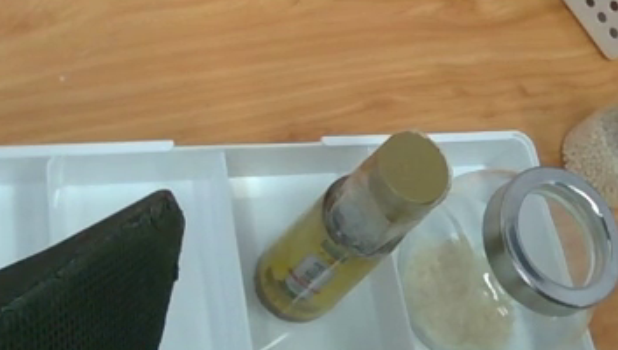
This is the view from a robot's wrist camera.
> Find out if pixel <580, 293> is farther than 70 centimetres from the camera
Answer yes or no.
No
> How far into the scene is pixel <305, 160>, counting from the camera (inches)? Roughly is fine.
About 16 inches from the camera.
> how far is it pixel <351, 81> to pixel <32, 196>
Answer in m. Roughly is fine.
Just about 0.19 metres.
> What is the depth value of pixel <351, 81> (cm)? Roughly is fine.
It's 47 centimetres away.
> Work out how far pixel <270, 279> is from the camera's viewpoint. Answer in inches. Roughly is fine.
Looks like 15 inches.
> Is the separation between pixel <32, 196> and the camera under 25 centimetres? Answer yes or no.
No
